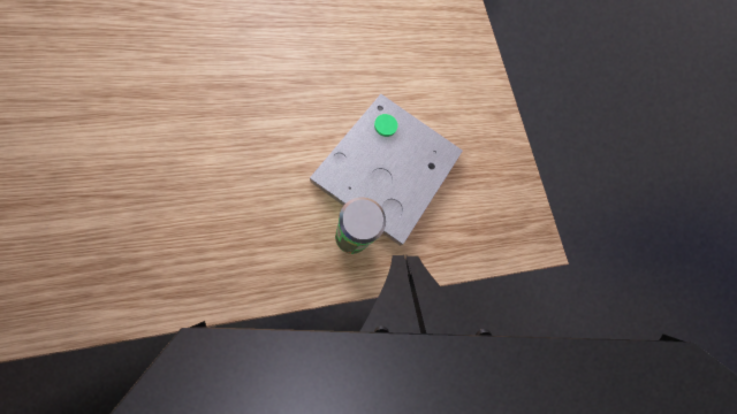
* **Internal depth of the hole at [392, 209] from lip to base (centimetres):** 0.4 centimetres
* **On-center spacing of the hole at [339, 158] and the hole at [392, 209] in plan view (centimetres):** 11.9 centimetres
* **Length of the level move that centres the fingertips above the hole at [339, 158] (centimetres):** 18.2 centimetres
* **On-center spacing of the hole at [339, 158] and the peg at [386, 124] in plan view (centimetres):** 10.2 centimetres
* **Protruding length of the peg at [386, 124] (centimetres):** 0.7 centimetres
